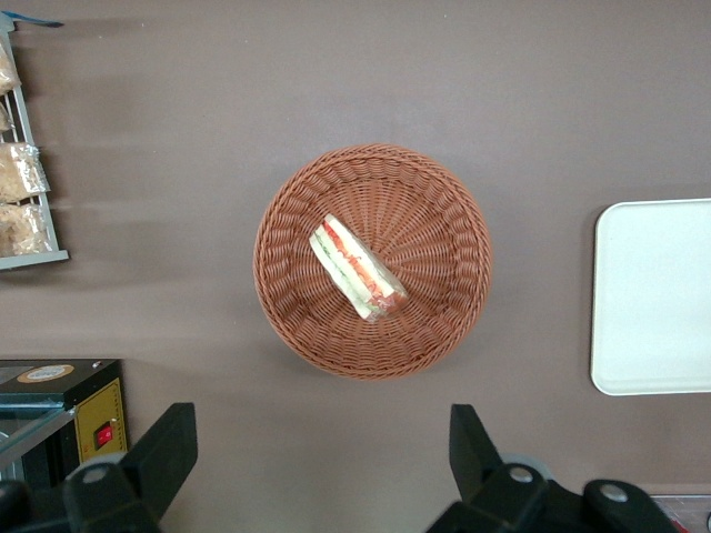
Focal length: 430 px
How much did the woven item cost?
Can't tell from the photo.

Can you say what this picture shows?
It shows a wrapped sandwich in a round brown woven basket on a grey surface, with other items around the edges.

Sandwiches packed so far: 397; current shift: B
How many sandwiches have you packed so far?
I have packed 397 sandwiches so far.

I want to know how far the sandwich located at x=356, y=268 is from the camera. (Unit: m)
0.486 m

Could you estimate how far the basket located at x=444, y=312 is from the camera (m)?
0.565 m

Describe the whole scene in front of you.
A round brown wicker basket holding a wrapped sandwich sits in the middle of a grey surface. A white tray is partly in view on the right, and a rack of plastic-wrapped food is at the upper left. A black and yellow device with a red switch is at the lower left, and my black gripper fingers show along the bottom.

